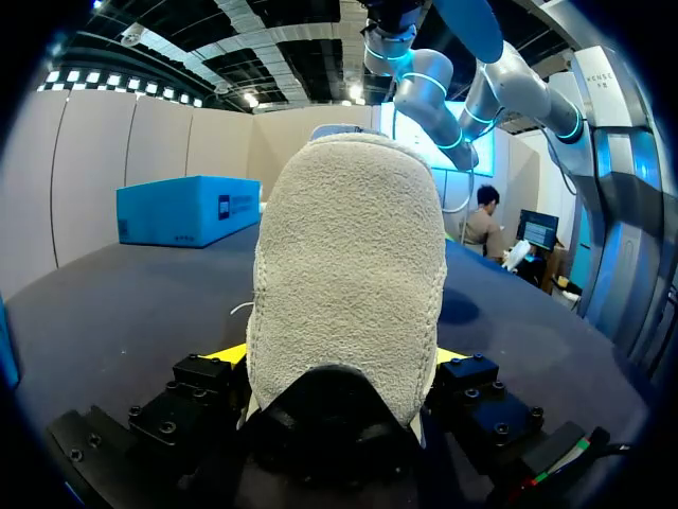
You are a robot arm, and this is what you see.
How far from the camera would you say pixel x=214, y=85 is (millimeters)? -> About 3441 millimeters.
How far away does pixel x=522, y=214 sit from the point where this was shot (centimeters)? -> Around 185.8 centimeters.
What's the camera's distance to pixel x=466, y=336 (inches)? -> Estimated at 6.8 inches.
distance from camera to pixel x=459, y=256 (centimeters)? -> Maybe 47.2 centimeters.
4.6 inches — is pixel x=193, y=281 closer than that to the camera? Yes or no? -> no
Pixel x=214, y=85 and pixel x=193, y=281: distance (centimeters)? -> They're about 585.7 centimeters apart.
